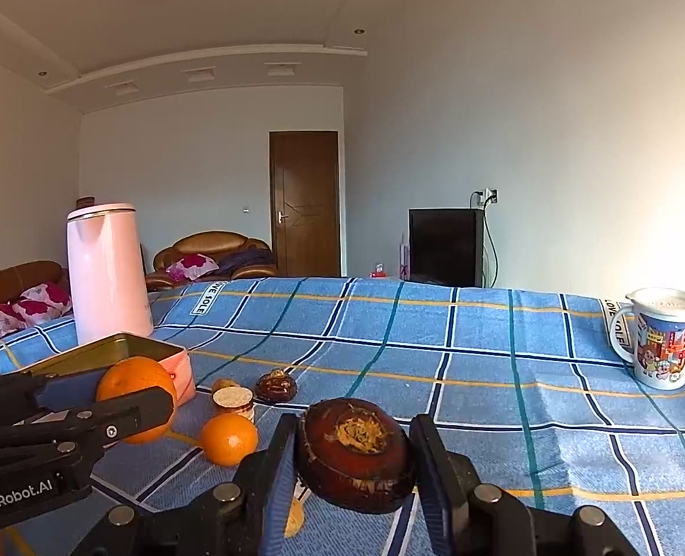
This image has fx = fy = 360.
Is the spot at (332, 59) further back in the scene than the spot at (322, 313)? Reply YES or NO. YES
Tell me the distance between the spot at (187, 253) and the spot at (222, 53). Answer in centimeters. ~225 cm
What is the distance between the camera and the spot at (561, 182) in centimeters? ~123 cm
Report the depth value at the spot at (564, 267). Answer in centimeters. ~125 cm
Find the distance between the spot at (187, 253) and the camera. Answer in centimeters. ~373 cm
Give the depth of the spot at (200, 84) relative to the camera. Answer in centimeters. ~377 cm
